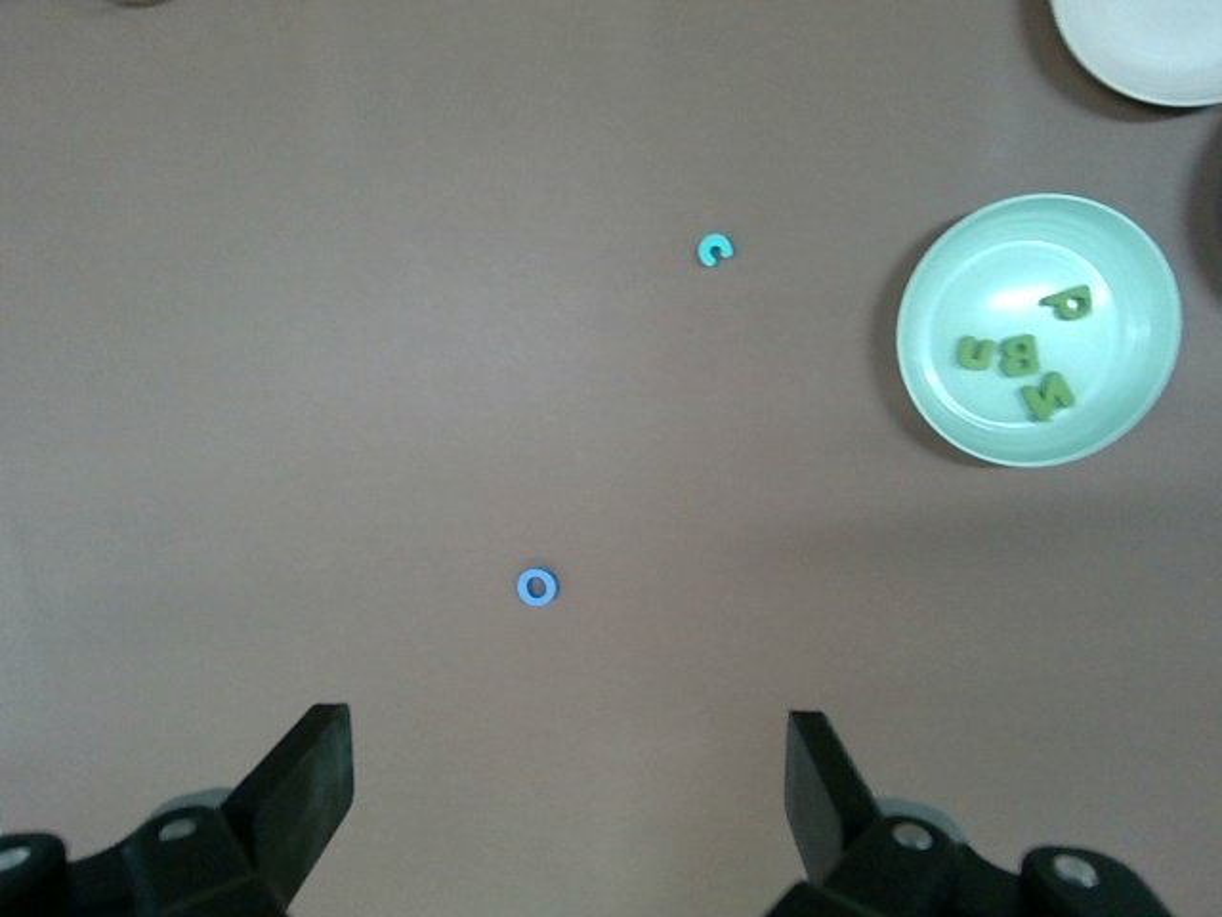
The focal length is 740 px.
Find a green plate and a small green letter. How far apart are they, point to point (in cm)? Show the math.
Green plate: pixel (1037, 333), depth ~ 55.9 cm
Small green letter: pixel (1054, 392), depth ~ 55.8 cm
Offset in the image plane ~ 4.7 cm
Depth offset = 55.9 - 55.8 = 0.1 cm
Straight-line distance = sqrt(offset in the image plane**2 + depth offset**2) = sqrt(4.7**2 + 0.1**2) = 4.7 cm
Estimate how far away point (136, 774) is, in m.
0.699
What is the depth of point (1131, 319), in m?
0.544
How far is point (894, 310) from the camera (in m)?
0.573
